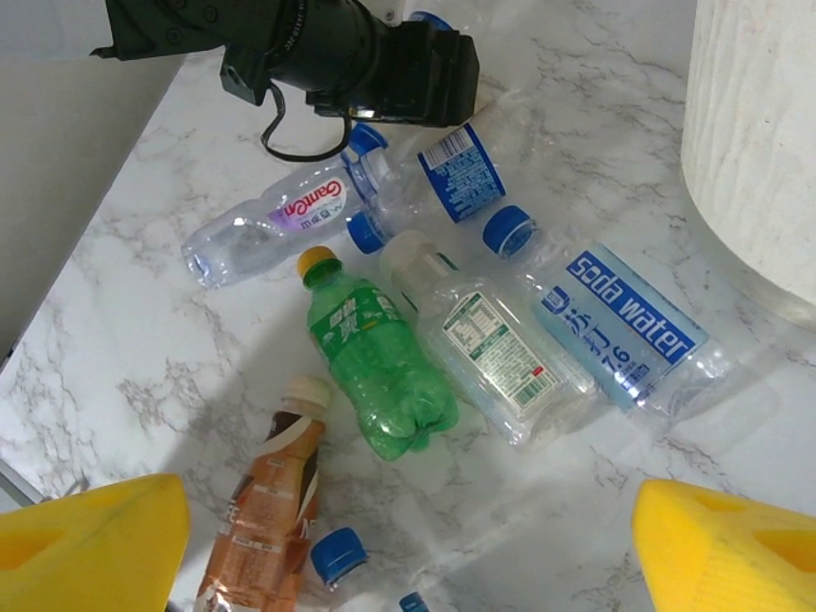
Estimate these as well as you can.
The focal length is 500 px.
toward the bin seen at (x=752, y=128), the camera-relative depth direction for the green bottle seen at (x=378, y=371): closer
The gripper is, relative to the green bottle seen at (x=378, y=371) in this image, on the right.
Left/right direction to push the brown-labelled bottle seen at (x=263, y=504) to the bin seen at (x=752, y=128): right.
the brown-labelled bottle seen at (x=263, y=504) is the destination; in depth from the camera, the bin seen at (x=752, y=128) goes farther
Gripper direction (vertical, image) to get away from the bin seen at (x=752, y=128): down.
